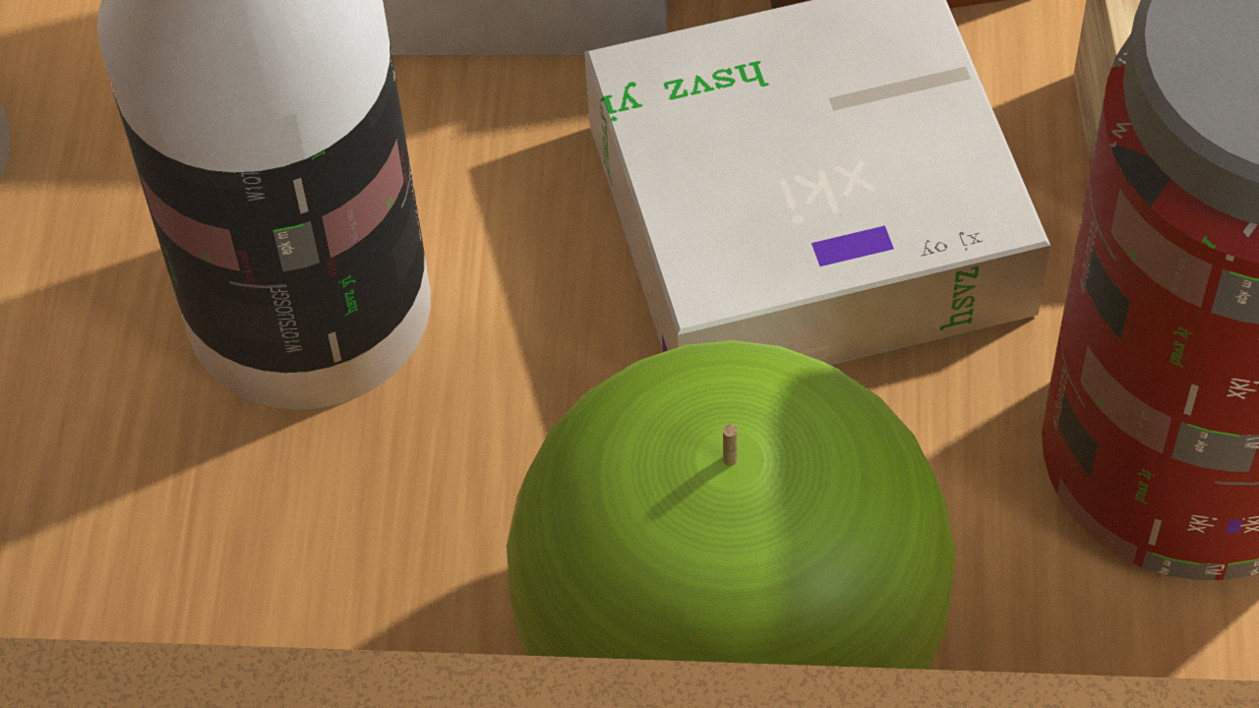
[request] Am I right that the point at [538, 665] is closer to the camera than the point at [35, 300], or not?
[reply] yes
[request] What's the distance from my viewpoint to the box near [815, 180]?
[reply] 580 mm
[request] Which would the camera see as farther away: the point at [1218, 157] or the point at [1055, 276]?
[reply] the point at [1055, 276]
[request] I'd like the distance from the camera to the point at [949, 324].
[reply] 587 mm
[request] Depth estimate for the point at [1215, 220], please.
[reply] 460 mm
[request] Quick check: how far is the box near [815, 180] from the point at [538, 665]?
[reply] 189 mm
